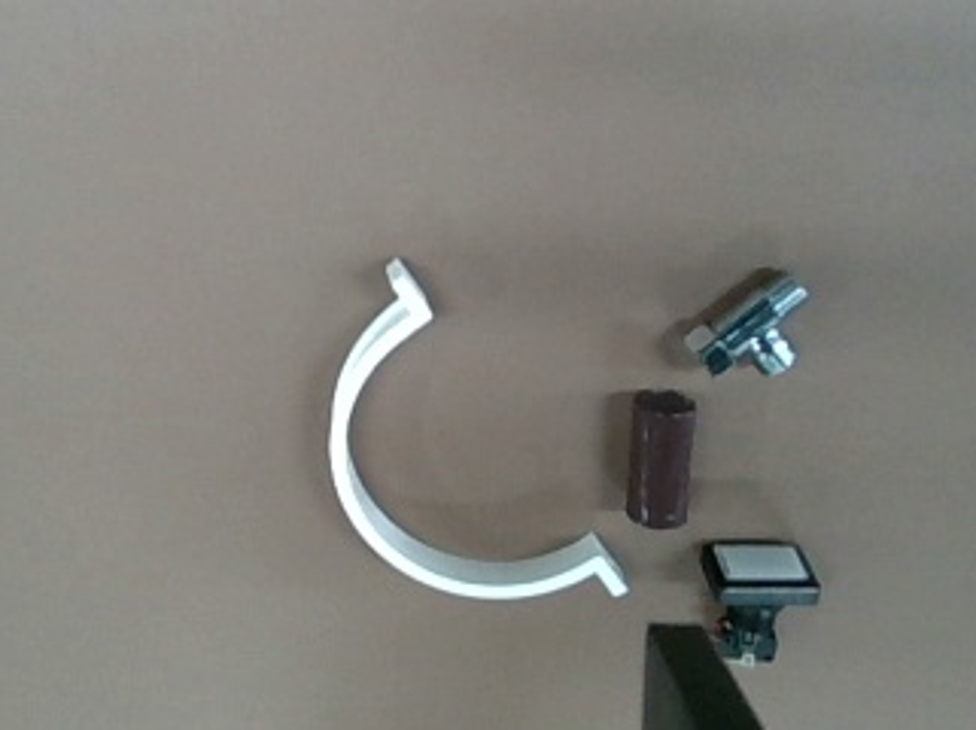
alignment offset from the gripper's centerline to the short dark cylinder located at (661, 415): 14.5 centimetres to the right and 5.1 centimetres down
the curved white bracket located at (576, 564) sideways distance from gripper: 11.0 centimetres to the right
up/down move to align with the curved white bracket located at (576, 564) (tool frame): 13.1 centimetres down
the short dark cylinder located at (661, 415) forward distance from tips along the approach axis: 38.2 centimetres
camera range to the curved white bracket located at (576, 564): 57.9 centimetres
